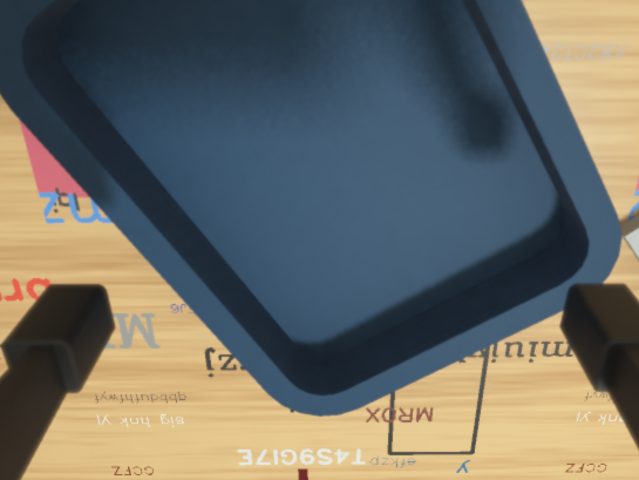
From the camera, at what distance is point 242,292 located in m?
0.162

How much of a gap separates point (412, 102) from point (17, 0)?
0.087 m

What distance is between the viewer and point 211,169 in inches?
5.94

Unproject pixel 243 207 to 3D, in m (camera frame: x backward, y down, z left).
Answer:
(-0.156, -0.009, 0.020)

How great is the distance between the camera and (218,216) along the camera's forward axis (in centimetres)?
15.7

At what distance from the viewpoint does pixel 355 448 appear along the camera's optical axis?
199 mm

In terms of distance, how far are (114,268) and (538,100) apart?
0.121m

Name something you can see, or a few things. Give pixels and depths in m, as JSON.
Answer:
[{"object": "tray", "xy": [313, 141], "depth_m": 0.147}]

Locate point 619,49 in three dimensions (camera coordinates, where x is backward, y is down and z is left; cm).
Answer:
(-13.8, -4.6, -7.2)

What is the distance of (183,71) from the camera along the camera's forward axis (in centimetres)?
14.0

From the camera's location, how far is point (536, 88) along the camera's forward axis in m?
0.122

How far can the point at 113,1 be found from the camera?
13.3 cm

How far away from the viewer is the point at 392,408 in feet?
0.625
